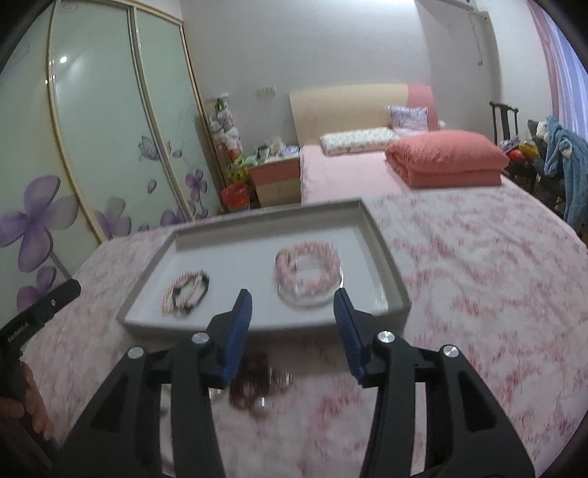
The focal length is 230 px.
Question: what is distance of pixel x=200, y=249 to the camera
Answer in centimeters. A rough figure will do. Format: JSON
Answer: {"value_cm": 36}

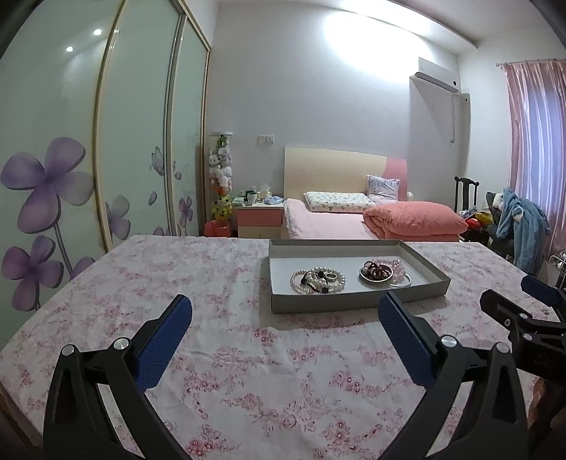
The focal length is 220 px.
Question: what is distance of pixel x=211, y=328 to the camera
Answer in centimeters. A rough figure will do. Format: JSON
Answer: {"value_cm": 26}

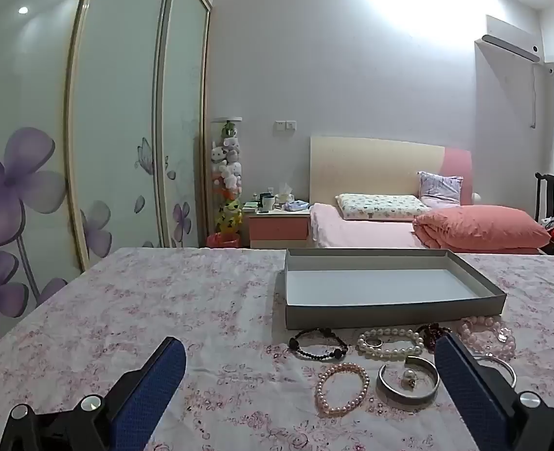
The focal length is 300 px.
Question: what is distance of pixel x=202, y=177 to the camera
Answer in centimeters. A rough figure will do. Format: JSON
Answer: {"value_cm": 238}

